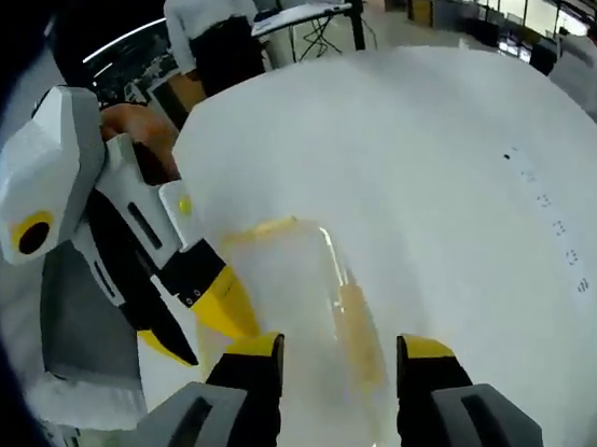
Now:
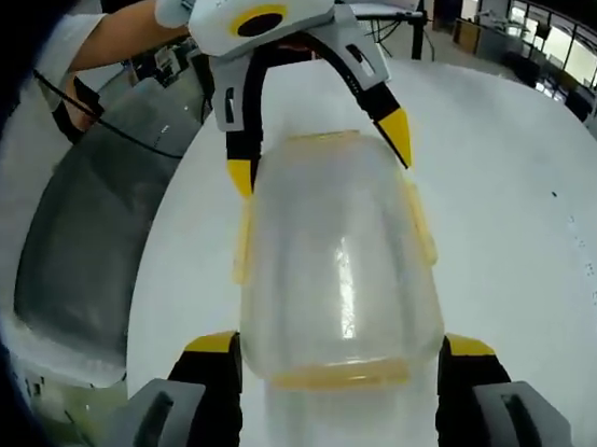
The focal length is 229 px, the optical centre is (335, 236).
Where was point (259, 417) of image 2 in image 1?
hidden
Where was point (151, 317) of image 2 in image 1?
hidden
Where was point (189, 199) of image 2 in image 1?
hidden
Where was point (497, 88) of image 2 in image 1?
[443, 58]
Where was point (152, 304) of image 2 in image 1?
hidden
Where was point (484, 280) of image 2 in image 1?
[425, 261]
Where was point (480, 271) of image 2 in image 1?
[419, 253]
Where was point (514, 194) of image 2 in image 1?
[458, 165]
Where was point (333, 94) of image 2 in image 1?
[274, 108]
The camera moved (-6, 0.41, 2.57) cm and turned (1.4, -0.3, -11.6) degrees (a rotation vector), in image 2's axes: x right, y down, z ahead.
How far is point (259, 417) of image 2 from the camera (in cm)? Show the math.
Match in image 1: hidden, so can't triangulate
Depth by eye ≈ 13.7 cm
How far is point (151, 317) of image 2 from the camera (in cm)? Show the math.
Match in image 1: hidden, so can't triangulate
Depth by eye ≈ 18.1 cm
